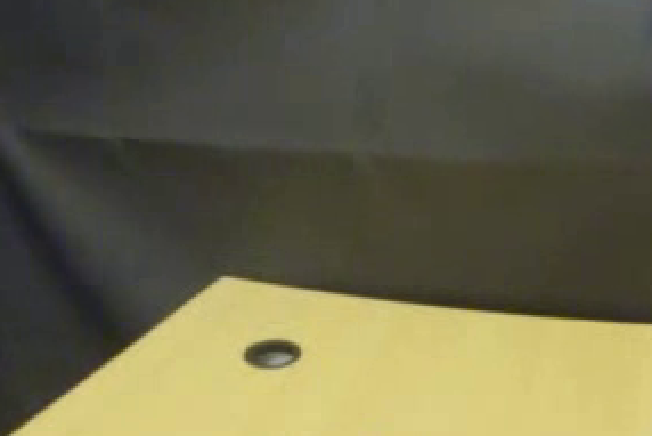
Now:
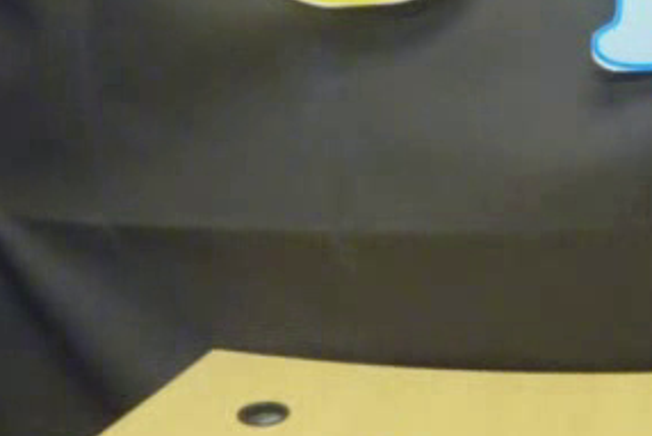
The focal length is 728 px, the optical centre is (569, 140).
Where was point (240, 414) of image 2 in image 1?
[247, 352]
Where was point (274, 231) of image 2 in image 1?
[297, 153]
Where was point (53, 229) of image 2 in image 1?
[60, 145]
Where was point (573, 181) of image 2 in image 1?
[628, 114]
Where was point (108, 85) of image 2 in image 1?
out of view
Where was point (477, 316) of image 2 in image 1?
[511, 254]
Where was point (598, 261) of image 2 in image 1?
[647, 202]
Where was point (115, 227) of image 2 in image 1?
[125, 144]
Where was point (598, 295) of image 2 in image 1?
[643, 239]
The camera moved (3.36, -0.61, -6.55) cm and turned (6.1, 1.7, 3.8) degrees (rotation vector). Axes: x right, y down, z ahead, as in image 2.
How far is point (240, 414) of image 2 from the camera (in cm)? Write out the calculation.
Match in image 1: (247, 352)
Lens distortion: too large to triangulate
Depth ≈ 67.0 cm
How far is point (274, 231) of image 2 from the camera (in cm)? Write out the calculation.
Match in image 1: (297, 153)
Lens distortion: too large to triangulate
Depth ≈ 81.7 cm
